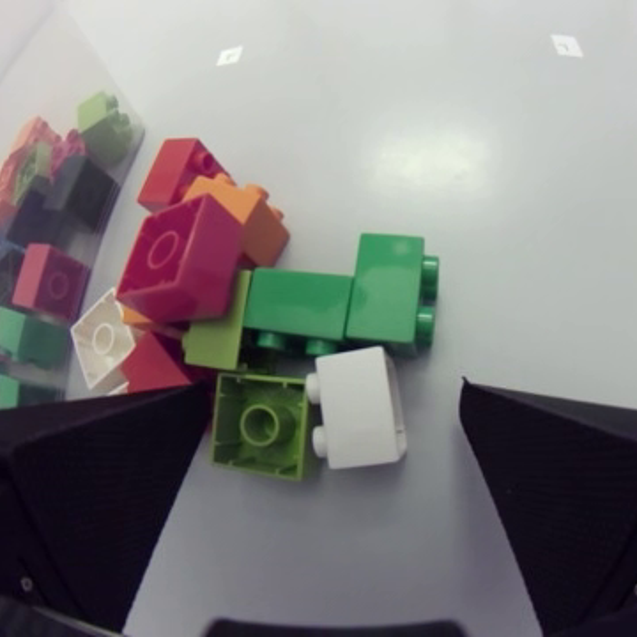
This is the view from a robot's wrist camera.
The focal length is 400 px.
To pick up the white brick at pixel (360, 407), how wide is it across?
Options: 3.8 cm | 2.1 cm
2.1 cm
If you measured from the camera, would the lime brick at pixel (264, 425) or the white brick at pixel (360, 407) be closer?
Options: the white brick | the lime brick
the white brick
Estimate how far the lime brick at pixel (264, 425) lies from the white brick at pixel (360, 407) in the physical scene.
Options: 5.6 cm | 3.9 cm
3.9 cm
